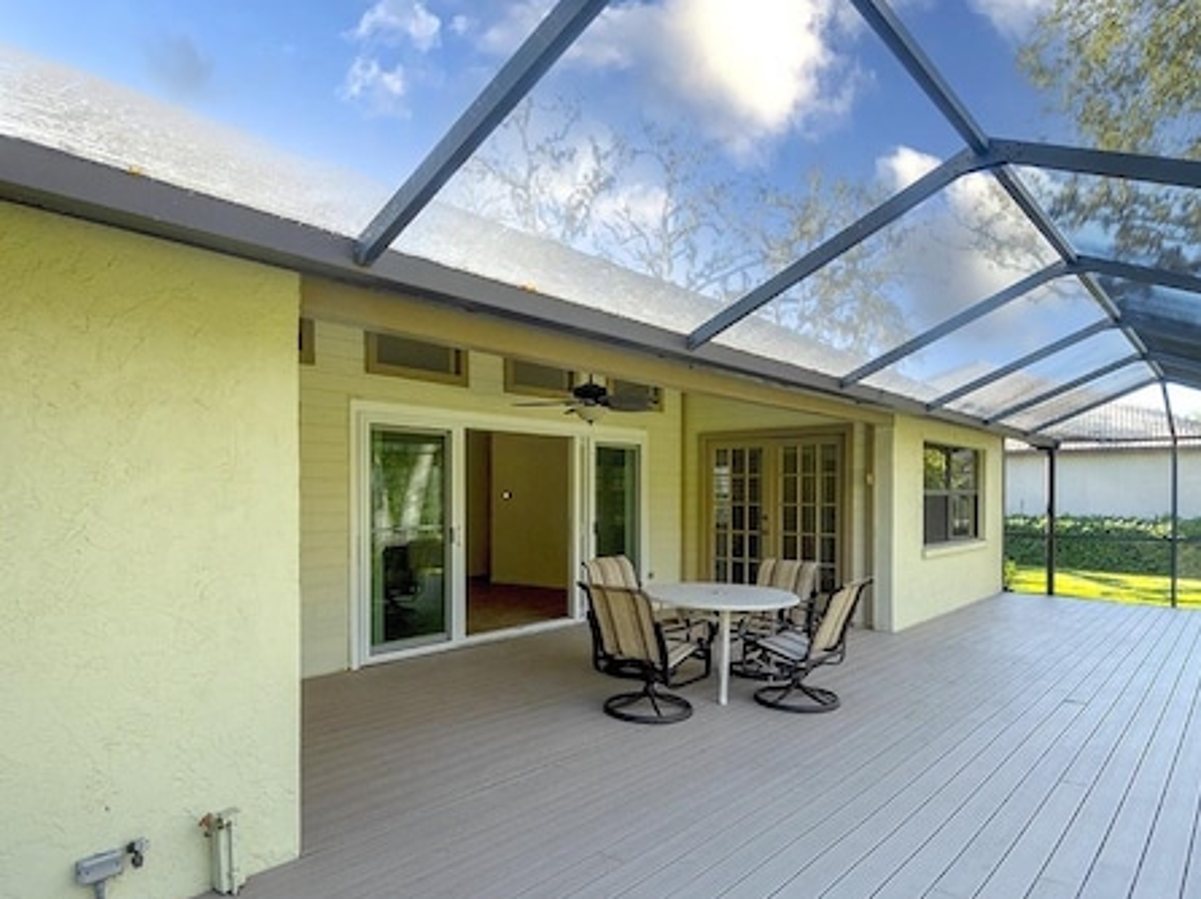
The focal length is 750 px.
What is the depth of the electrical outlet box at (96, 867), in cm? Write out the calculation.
Opposite edges: (74, 876), (127, 858)
Actual size ≈ 18.3 cm
Apparent size = √((127 - 74)² + (876 - 858)²) = 56 px
Depth = focal length · actual size / apparent size = 750 · 18.3 / 56 = 245.1 cm
